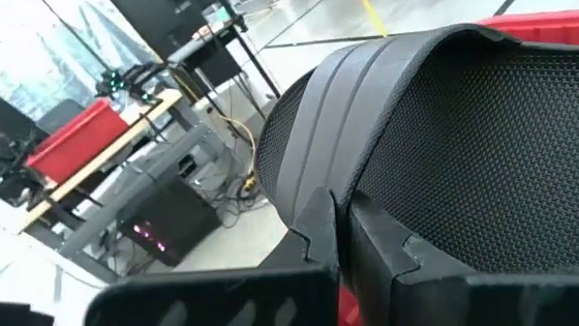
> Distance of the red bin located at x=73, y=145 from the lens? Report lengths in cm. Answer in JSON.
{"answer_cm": 204.8}
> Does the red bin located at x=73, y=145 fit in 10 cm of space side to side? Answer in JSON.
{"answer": false}
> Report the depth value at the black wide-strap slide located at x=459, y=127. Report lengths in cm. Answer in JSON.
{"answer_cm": 14.3}
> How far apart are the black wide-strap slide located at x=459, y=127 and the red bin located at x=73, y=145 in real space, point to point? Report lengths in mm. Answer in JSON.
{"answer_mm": 2446}
